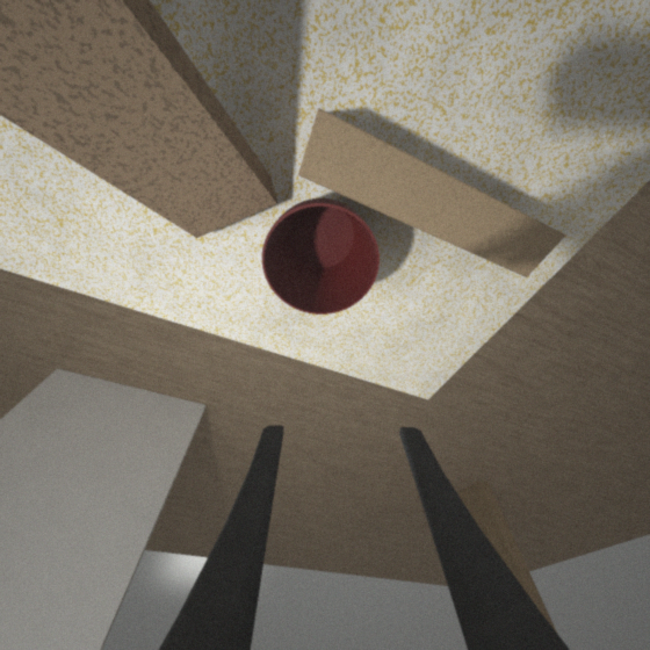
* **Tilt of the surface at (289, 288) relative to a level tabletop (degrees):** 83
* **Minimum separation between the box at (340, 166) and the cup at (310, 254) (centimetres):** 0.6
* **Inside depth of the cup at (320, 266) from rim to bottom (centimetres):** 6.6
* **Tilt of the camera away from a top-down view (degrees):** 36
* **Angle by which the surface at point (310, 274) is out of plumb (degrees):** 16
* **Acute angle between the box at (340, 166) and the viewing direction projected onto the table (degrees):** 68
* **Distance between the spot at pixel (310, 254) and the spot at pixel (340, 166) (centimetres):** 10.3
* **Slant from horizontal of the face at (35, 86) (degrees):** 43
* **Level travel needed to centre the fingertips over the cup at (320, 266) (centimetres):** 1.2
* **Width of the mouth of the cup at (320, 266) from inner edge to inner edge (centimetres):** 8.6
